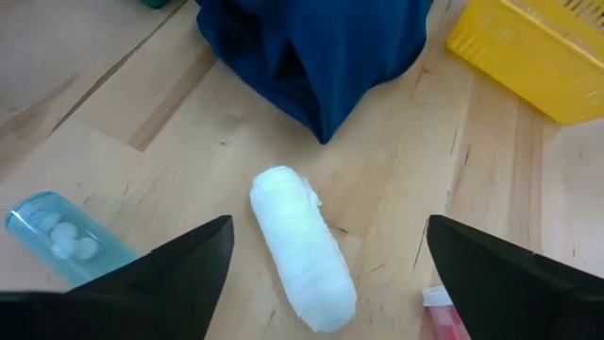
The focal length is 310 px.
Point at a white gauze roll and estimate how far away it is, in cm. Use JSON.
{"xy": [302, 247], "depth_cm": 14.1}
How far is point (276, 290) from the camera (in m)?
0.15
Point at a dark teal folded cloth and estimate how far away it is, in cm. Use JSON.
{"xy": [311, 52], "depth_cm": 15.2}
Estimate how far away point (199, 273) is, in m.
0.08
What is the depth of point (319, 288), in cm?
13.9
